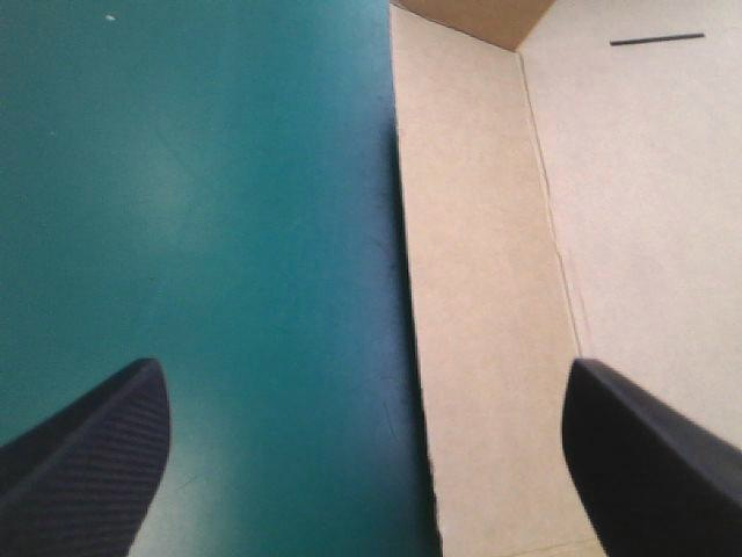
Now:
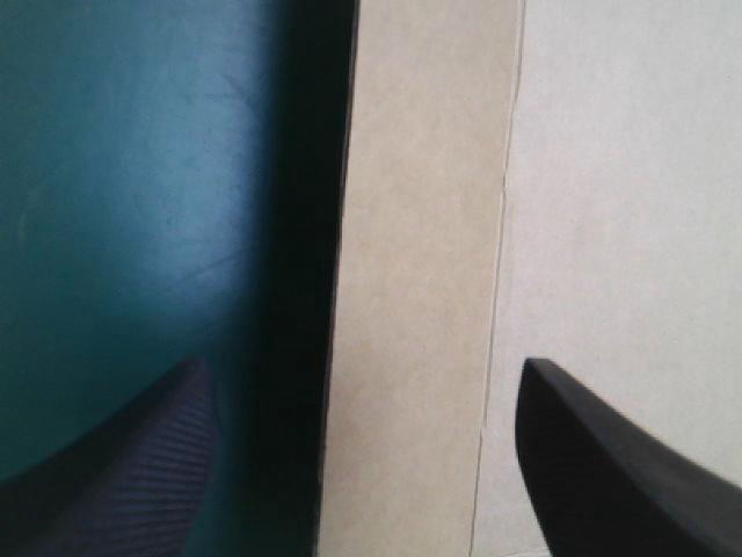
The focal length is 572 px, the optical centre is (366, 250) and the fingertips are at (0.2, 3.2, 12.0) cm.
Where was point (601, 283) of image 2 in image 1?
[672, 301]
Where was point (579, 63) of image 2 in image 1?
[594, 161]
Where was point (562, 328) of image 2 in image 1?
[647, 341]
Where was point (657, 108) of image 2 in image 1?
[678, 169]
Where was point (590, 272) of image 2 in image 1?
[657, 294]
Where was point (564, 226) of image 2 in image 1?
[620, 266]
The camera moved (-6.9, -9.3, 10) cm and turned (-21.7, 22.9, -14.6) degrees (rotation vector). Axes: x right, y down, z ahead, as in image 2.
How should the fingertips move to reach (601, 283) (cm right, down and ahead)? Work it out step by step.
Match in image 1: (672, 301)
Lens distortion: small
Without the rotation = (672, 301) rotated by (21.7, -22.9, 14.6) degrees = (428, 128)
Disparity in x = 428 − 601 = -173 px
Pixels from centre = 428 − 366 = 62 px
Depth = (focal length × move right − pixels from centre × move ahead) / disparity = (572 × (-6.9) − 62 × 10) / (-173) = (-3946.8 − 620) / (-173) = -4566.8 / (-173) = 26.4 cm
Right of the camera = (x − centre x) × depth / focal length = (601 − 366) × 26.4 / 572 = 10.8 cm
Down from the camera = (y − centre y) × depth / focal length = (283 − 250) × 26.4 / 572 = 1.5 cm
From the fingertips = (right, down, depth) − fingertips = (10.8, 1.5, 26.4) − (0.2, 3.2, 12.0) = (10.6, -1.7, 14.4) cm
Between the fingers? no
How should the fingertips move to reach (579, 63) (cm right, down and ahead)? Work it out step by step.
Match in image 1: (594, 161)
Lens distortion: small
Without the rotation = (594, 161) rotated by (21.7, -22.9, 14.6) degrees = (410, -31)
Disparity in x = 410 − 579 = -169 px
Pixels from centre = 410 − 366 = 44 px
Depth = (focal length × move right − pixels from centre × move ahead) / disparity = (572 × (-6.9) − 44 × 10) / (-169) = (-3946.8 − 440) / (-169) = -4386.8 / (-169) = 26.0 cm
Right of the camera = (x − centre x) × depth / focal length = (579 − 366) × 26.0 / 572 = 9.7 cm
Down from the camera = (y − centre y) × depth / focal length = (63 − 250) × 26.0 / 572 = -8.5 cm
From the fingertips = (right, down, depth) − fingertips = (9.7, -8.5, 26.0) − (0.2, 3.2, 12.0) = (9.5, -11.7, 14.0) cm
Between the fingers? no
